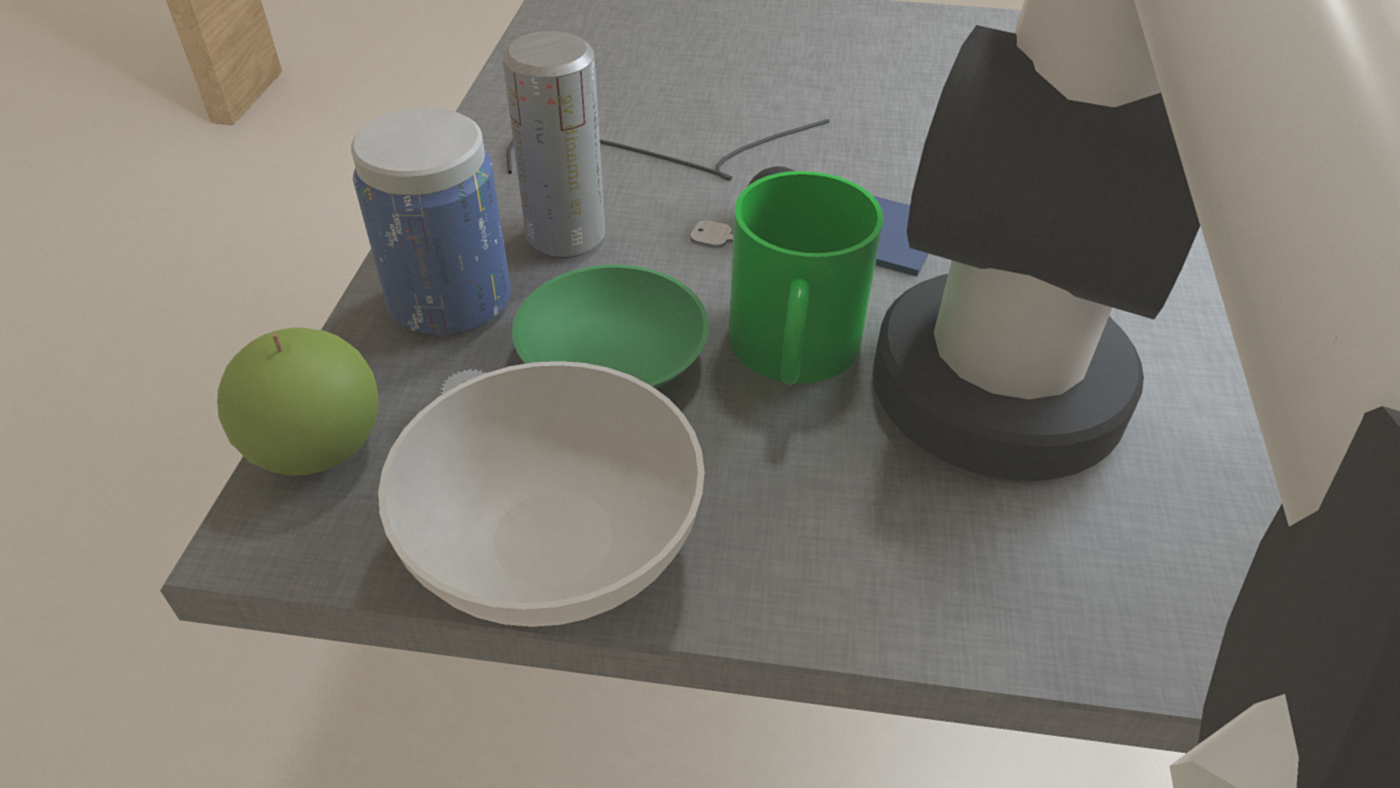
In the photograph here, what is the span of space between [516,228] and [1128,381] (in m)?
0.397

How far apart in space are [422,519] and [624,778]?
2.164ft

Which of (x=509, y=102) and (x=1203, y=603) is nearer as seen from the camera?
(x=1203, y=603)

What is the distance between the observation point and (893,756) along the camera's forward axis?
105.1cm

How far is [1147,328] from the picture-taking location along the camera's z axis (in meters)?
0.612

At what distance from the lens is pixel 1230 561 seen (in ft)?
1.601

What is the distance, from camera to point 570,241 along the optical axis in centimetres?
63.8

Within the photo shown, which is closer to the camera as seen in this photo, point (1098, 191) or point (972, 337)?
point (1098, 191)

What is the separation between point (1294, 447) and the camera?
9.64 inches

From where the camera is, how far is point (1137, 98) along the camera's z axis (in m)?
0.414

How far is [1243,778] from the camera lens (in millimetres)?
195

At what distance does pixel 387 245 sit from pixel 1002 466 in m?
0.353

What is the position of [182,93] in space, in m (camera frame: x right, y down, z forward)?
(-1.059, -0.615, 2.023)

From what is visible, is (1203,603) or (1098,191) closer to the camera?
(1098,191)

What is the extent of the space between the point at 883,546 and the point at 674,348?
0.173 metres

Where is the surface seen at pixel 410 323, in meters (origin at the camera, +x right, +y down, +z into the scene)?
(-0.172, -0.042, 0.586)

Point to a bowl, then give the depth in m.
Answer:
(542,492), 0.506 m

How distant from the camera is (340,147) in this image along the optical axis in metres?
1.887
